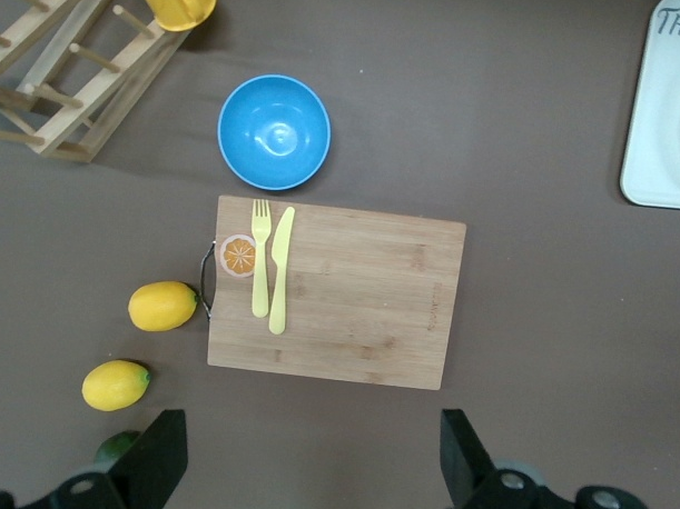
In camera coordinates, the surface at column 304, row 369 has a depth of 602mm.
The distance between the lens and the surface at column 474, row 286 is 595mm.
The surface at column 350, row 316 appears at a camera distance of 590mm.
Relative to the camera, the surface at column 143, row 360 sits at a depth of 608mm.
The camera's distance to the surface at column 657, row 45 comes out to 551mm.
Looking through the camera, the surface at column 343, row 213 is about 570mm away.
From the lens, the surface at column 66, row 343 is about 605mm away.
